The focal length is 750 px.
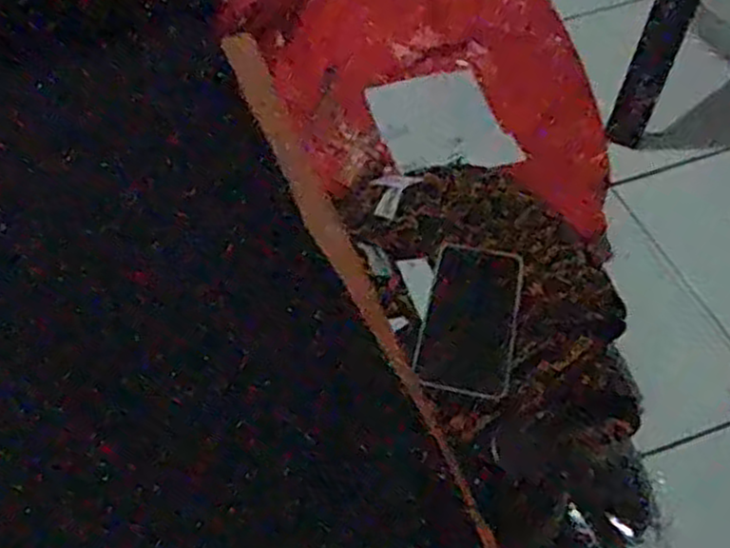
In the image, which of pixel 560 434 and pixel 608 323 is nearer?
pixel 560 434

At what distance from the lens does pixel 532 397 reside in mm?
591

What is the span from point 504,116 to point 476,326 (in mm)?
403

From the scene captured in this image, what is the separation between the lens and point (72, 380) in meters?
0.40

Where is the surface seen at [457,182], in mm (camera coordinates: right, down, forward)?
(92, -91, 755)

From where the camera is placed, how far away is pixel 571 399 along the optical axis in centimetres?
60.8

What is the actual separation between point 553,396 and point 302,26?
0.61 m

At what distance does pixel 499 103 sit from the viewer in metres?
0.95

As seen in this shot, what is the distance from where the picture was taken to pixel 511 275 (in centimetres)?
66.4

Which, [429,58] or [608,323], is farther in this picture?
[429,58]

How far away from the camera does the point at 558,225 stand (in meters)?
0.70

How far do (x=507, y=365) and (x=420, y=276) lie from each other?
4.55 inches

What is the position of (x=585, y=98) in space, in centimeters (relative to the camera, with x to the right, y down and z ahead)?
(27.6, -22.0, 96.2)

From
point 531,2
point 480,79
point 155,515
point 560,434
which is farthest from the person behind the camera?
point 531,2

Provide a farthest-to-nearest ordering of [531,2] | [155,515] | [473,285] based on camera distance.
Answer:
[531,2] > [473,285] > [155,515]

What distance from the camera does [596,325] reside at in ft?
2.14

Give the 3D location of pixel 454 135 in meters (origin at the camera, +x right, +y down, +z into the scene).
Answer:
(0.108, -0.167, 0.918)

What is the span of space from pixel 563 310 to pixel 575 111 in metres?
0.39

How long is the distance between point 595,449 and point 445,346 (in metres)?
0.14

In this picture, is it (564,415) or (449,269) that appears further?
(449,269)

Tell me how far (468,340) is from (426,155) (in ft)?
1.13

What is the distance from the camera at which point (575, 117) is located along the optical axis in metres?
0.94

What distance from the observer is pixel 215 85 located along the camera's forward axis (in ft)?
1.52
